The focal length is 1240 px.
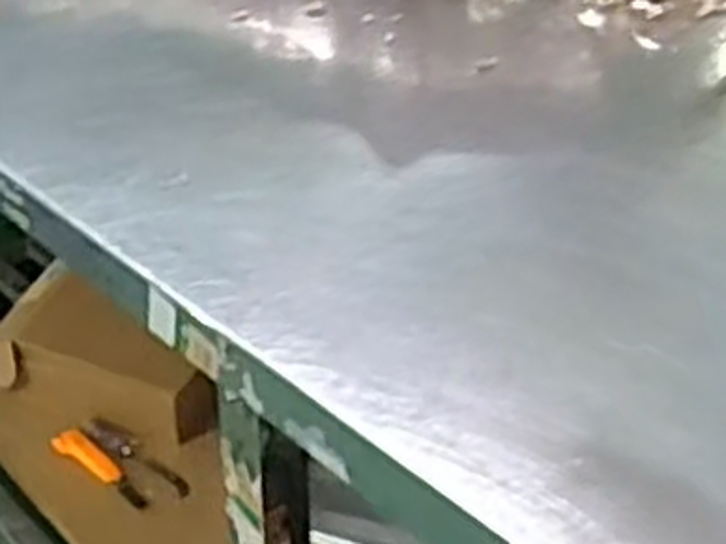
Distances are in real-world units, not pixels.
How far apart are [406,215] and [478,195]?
0.223 feet

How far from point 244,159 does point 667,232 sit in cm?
36.8

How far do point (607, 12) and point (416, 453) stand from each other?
814 millimetres

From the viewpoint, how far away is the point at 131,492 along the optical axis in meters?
1.591

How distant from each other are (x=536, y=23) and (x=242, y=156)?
0.530 meters

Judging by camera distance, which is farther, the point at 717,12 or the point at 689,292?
the point at 717,12

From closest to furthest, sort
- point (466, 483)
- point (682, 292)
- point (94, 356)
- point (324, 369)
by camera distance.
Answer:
point (466, 483) < point (324, 369) < point (682, 292) < point (94, 356)

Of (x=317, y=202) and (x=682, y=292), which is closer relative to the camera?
(x=682, y=292)

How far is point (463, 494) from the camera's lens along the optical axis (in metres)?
0.741

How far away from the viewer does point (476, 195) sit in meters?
1.059

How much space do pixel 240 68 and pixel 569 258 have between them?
557 mm

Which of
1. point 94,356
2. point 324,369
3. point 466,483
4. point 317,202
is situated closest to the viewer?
point 466,483

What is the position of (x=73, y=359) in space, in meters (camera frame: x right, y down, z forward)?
(-0.399, 0.122, 1.692)

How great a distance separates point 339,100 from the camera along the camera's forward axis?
4.216 ft

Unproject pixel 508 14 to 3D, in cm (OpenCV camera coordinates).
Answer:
(17.4, -31.0, 149.2)

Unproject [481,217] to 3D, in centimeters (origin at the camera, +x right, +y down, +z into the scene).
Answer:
(9.8, -4.5, 103.3)

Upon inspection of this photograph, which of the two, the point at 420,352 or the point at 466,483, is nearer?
the point at 466,483

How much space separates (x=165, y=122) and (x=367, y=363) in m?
0.450

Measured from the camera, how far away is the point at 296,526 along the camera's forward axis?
999 mm

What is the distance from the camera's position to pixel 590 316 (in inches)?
35.62

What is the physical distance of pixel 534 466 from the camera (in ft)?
2.485

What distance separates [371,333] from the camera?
885mm

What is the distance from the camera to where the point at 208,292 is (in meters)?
0.927
